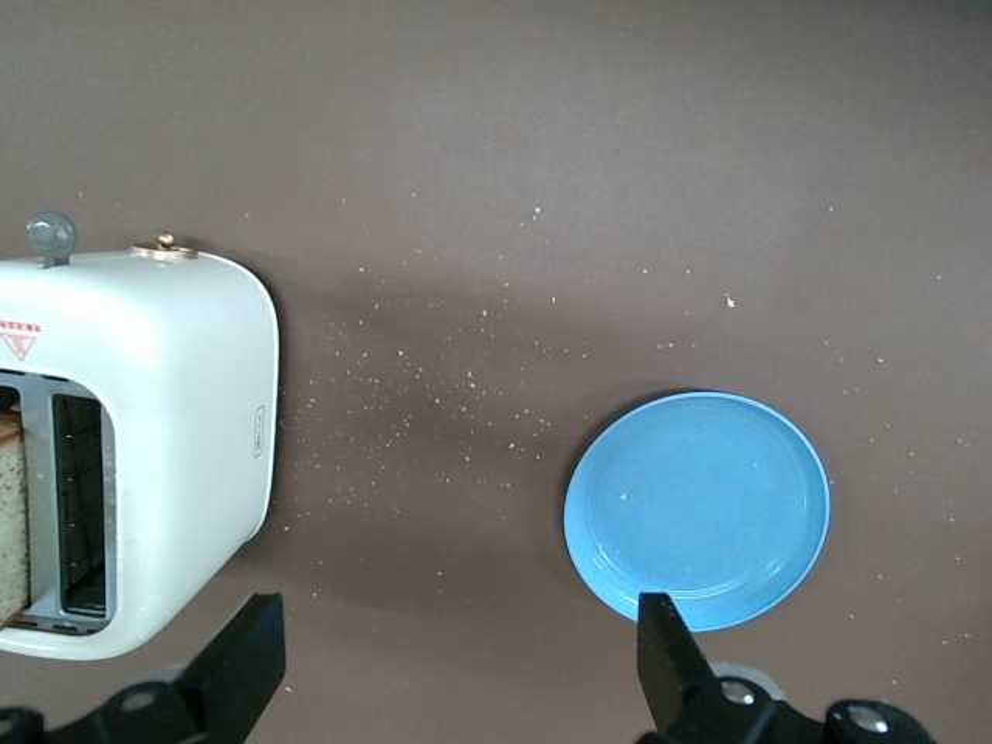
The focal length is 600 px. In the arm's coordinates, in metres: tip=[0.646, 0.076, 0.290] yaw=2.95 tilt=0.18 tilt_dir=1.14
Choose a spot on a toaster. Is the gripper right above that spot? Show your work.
Toaster: pixel (140, 352)
Spot straight below the gripper: (503, 356)
Offset right in the image ≈ -0.172 m
Offset up in the image ≈ 0.041 m
Image right, in the arm's axes = (cos(yaw), sin(yaw)) = (cos(2.95), sin(2.95)) = (-0.982, 0.190)
Image up, in the arm's axes = (-sin(yaw), cos(yaw)) = (-0.190, -0.982)
Move = offset right × image right + offset up × image up = -0.172 × (-0.982, 0.190) + 0.041 × (-0.190, -0.982) = (0.161, -0.073) m
New position = tip + move = (0.646, 0.076) + (0.161, -0.073) = (0.807, 0.003) m
Distance to move = √(0.161² + (-0.073)²) = 0.177 m
Lined up (within 0.02 m)? 0.177 ≥ 0.02, so no
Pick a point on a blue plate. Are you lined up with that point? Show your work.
Blue plate: pixel (698, 502)
Spot straight below the gripper: (503, 356)
Offset right in the image ≈ 0.150 m
Offset up in the image ≈ -0.117 m
Image right, in the arm's axes = (cos(yaw), sin(yaw)) = (cos(2.95), sin(2.95)) = (-0.982, 0.190)
Image up, in the arm's axes = (-sin(yaw), cos(yaw)) = (-0.190, -0.982)
Move = offset right × image right + offset up × image up = 0.150 × (-0.982, 0.190) + (-0.117) × (-0.190, -0.982) = (-0.125, 0.143) m
New position = tip + move = (0.646, 0.076) + (-0.125, 0.143) = (0.521, 0.219) m
Distance to move = √((-0.125)² + 0.143²) = 0.190 m
Lined up (within 0.02 m)? 0.190 ≥ 0.02, so no
